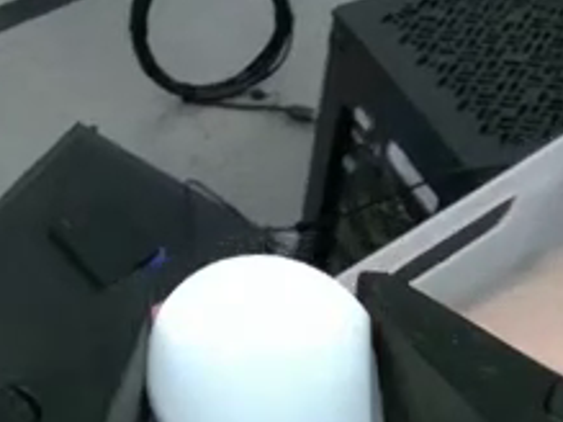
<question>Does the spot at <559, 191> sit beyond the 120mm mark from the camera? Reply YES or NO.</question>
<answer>YES</answer>
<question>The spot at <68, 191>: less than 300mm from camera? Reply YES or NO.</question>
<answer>NO</answer>
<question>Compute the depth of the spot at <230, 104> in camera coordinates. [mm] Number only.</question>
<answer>1507</answer>
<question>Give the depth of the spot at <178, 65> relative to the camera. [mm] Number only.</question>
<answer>1520</answer>
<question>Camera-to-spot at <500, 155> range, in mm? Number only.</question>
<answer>734</answer>
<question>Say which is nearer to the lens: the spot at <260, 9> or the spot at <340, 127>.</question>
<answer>spot at <340, 127></answer>
